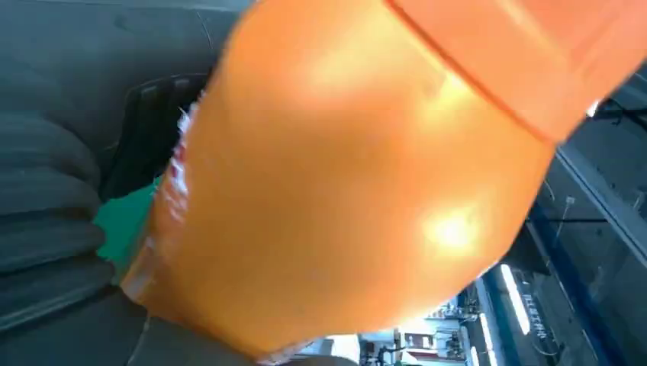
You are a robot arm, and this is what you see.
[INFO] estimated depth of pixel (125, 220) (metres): 0.426
